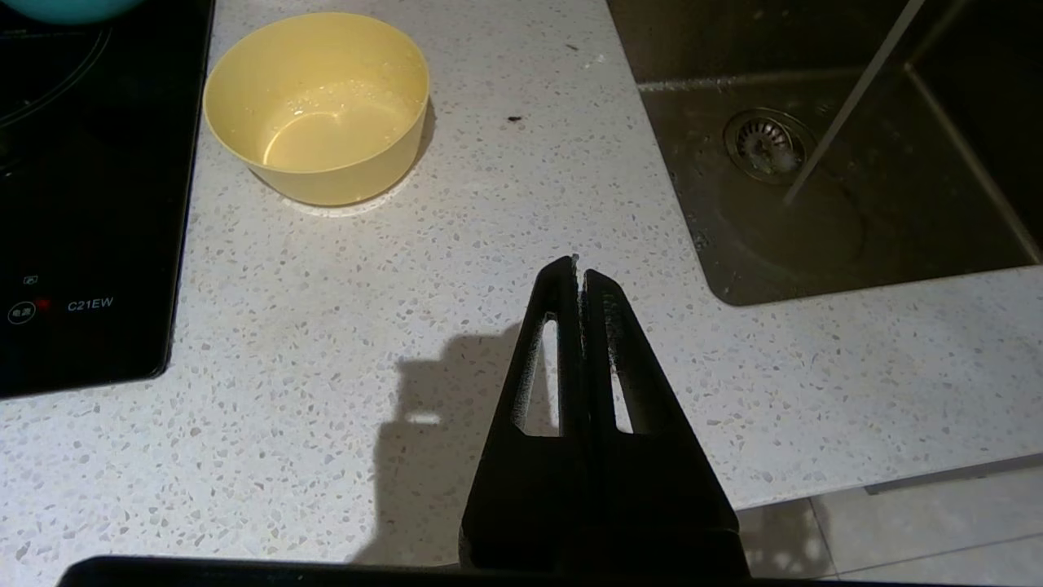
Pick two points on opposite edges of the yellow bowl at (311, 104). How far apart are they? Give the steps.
Actual size ≈ 12.3 cm
Endpoints: (208, 84), (423, 127)
Size in pixels = √((423 − 208)² + (127 − 84)²) = 219 px
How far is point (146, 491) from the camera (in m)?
0.247
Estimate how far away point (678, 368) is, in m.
0.287
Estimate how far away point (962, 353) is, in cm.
29.6
